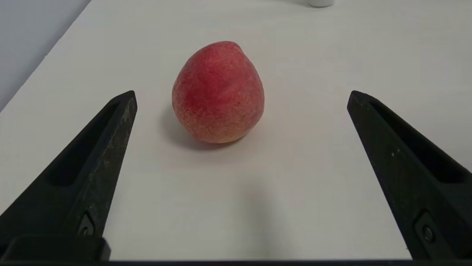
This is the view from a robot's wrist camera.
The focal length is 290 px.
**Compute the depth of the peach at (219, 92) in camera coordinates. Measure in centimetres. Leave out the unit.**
20.0

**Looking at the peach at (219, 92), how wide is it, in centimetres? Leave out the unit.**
7.0

